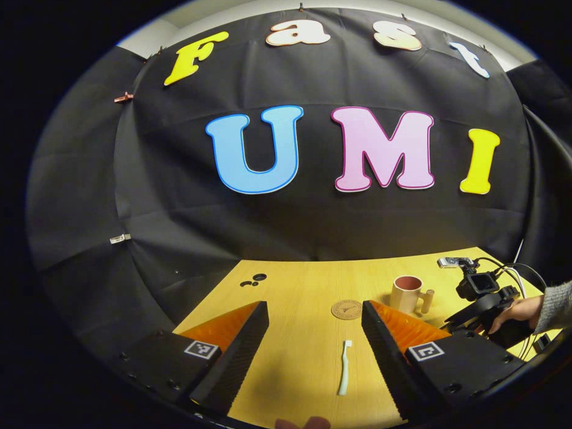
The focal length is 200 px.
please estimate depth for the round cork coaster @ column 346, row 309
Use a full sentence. The depth at the round cork coaster @ column 346, row 309 is 0.473 m.
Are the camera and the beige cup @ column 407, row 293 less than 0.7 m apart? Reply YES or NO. YES
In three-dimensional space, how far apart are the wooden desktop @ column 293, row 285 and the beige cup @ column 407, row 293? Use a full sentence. Measured in 3D, the distance from the wooden desktop @ column 293, row 285 to the beige cup @ column 407, row 293 is 0.381 m.
